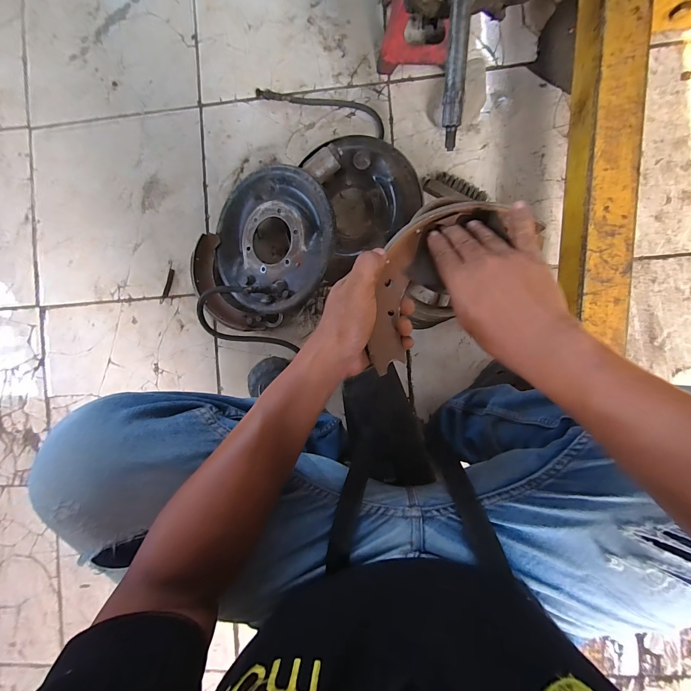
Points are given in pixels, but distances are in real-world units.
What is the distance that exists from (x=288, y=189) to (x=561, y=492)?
62.6 centimetres

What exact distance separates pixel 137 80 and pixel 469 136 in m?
0.720

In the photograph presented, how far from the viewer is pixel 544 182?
2.019ft

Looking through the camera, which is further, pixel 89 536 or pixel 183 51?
pixel 183 51

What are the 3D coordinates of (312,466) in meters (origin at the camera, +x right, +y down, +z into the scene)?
(-0.038, 0.142, 0.384)

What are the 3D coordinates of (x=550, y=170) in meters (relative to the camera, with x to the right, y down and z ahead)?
(0.405, -0.345, 0.612)

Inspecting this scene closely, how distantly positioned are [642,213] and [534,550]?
0.675 m

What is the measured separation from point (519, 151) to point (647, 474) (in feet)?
2.095

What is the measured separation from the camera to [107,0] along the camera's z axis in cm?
69.8

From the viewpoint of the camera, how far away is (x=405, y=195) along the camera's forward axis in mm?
600

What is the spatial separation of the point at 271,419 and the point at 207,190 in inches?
24.60

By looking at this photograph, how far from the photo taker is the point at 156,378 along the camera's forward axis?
0.728m

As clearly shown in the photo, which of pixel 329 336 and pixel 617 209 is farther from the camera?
pixel 617 209

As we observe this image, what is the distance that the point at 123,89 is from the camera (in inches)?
28.16

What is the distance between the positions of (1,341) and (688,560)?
5.473 feet

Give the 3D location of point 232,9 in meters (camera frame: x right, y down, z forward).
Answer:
(-0.234, -0.706, 0.674)

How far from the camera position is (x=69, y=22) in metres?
0.708

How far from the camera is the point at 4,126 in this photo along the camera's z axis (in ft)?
2.445

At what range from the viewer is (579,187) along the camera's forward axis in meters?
0.472

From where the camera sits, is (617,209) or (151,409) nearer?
(151,409)

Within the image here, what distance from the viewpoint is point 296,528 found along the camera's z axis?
0.337m

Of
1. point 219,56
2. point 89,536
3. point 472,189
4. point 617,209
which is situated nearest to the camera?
point 89,536

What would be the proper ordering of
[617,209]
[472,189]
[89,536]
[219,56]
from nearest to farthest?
[89,536] → [617,209] → [472,189] → [219,56]
